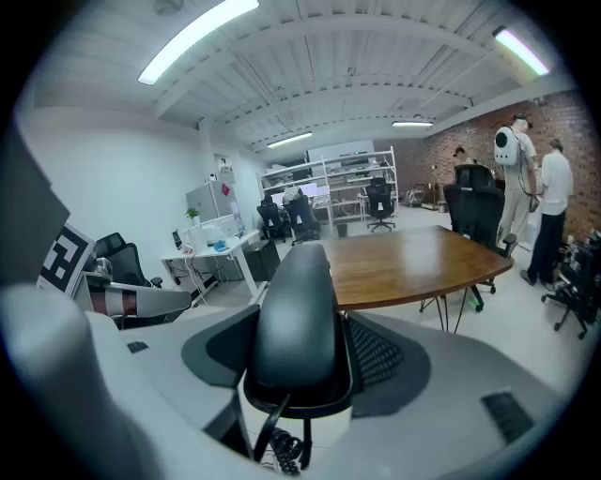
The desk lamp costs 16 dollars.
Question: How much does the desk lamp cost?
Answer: The desk lamp costs 16 dollars.

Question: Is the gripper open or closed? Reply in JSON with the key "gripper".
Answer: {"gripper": "open"}

Question: What distance is point (239, 252) from the camera at?
Answer: It's 1.27 metres away.

Question: Which one is closer to the lens, point (355, 232) or the brown wooden table near (413, 262), in this image?
Answer: That would be the brown wooden table near (413, 262).

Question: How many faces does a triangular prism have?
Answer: A triangular prism has five faces.

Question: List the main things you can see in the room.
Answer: Wooden table, office chairs, white desk, shelves, plant, people, ceiling lights

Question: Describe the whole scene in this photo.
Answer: A wide fisheye view shows a bright workshop or office with white walls, a brick wall on the right and long ceiling lights. Furniture and shelving fill the room, and a few people are standing on the right side. Parts of the gripper fill the foreground.

